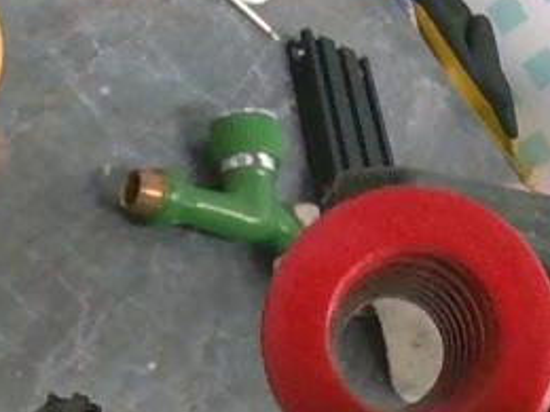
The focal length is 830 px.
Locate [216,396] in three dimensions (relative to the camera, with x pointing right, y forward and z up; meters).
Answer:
(-0.026, 0.380, -0.086)

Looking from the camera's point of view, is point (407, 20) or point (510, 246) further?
point (407, 20)

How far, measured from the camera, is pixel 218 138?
0.431 m

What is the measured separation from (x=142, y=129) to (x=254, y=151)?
58 millimetres

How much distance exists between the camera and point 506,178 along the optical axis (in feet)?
2.226

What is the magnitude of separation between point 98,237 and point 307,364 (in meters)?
0.304

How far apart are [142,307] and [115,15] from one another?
0.171 metres

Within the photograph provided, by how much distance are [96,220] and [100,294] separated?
37mm

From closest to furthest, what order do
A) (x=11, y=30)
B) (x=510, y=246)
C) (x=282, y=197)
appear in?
1. (x=510, y=246)
2. (x=11, y=30)
3. (x=282, y=197)

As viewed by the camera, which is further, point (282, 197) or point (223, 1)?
point (223, 1)

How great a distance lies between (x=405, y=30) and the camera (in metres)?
0.682

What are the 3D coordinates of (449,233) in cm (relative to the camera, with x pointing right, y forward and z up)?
(1.9, 8.8, -0.3)

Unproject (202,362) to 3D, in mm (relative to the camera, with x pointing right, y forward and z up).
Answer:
(-33, 383, -71)

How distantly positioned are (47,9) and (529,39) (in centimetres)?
48.1

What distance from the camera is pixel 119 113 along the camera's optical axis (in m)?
0.423

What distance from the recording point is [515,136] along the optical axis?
2.316ft

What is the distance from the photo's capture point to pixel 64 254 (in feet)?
1.191

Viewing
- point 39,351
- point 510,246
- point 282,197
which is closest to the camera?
point 510,246

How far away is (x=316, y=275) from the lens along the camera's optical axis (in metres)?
0.088

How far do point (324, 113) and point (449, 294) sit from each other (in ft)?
1.369

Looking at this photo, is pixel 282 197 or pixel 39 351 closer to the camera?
pixel 39 351

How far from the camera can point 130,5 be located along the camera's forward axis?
466 mm

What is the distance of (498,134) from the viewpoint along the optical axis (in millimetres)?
702
